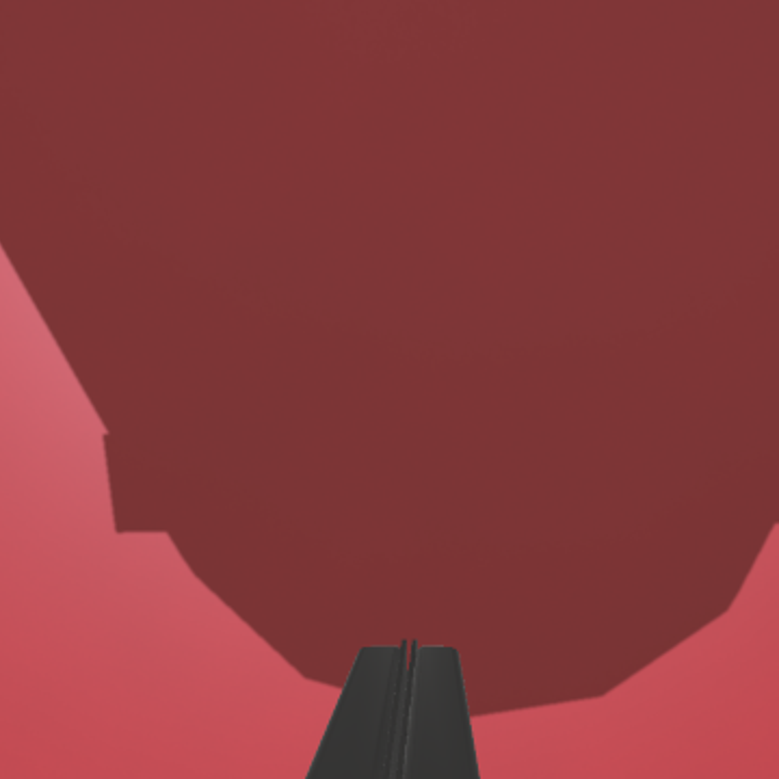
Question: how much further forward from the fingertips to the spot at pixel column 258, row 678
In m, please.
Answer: The axial distance from the jaws to the spot at pixel column 258, row 678 is 0.046 meters.

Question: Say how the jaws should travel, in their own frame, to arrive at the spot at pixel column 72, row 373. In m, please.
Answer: Relative to the jaws and in their own frame, the spot at pixel column 72, row 373 is 0.057 meters left, 0.025 meters up and 0.045 meters forward.

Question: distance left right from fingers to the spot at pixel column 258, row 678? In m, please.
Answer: I need to move sideways to line up with the spot at pixel column 258, row 678, and the move is 0.032 meters left.

